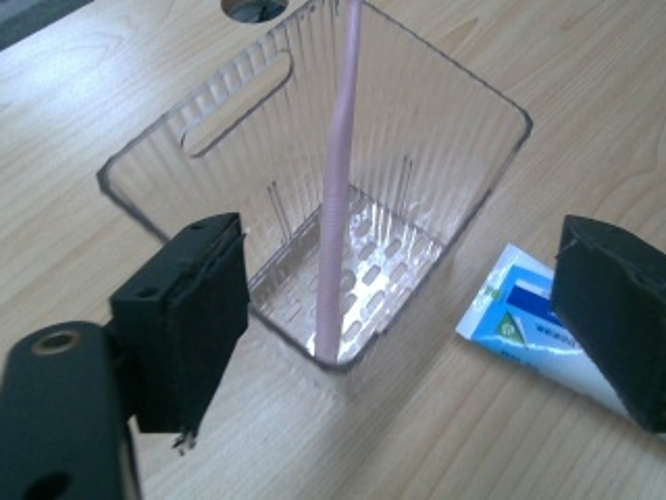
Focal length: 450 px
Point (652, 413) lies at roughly 7.2 centimeters from the camera.
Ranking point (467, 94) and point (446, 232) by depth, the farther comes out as point (446, 232).
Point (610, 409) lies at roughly 19.8 centimeters from the camera.
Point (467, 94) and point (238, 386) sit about 16.2 centimeters from each other.
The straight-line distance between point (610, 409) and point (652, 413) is 15.4 centimeters.
